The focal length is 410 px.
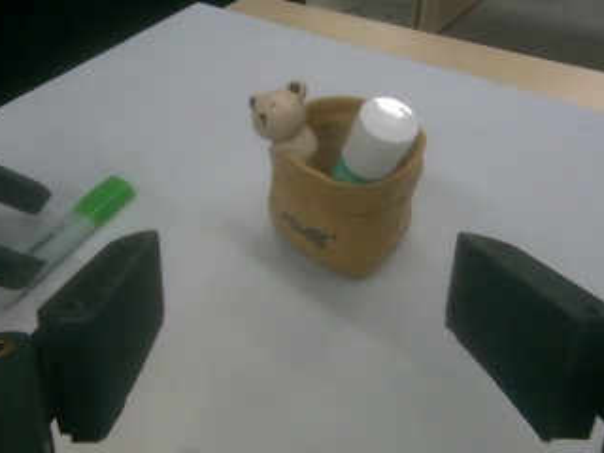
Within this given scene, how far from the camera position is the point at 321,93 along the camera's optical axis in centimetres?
37.8

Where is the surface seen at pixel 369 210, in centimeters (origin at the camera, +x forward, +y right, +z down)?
(20.0, 3.1, -0.8)

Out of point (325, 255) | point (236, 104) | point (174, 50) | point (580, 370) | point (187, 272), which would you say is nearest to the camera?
point (580, 370)

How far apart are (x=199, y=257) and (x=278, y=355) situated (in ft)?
0.282

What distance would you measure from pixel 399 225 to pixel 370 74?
219mm

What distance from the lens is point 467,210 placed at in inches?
10.92

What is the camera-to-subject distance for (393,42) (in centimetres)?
47.4

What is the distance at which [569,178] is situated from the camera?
11.42 inches

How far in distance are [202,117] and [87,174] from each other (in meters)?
0.111

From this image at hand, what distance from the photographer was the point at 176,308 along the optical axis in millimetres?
240

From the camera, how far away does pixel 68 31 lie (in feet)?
1.951

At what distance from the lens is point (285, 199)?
226 millimetres

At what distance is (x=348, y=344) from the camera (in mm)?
221

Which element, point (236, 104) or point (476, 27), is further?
point (476, 27)

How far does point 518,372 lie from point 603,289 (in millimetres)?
197

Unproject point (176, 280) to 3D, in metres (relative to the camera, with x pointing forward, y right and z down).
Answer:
(0.253, -0.079, 0.034)

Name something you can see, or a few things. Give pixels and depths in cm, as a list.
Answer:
- white-capped tube (378, 133): 16.8 cm
- tan pouch (346, 214): 20.4 cm
- highlighter (70, 229): 27.0 cm

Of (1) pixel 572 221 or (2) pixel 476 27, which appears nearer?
(1) pixel 572 221
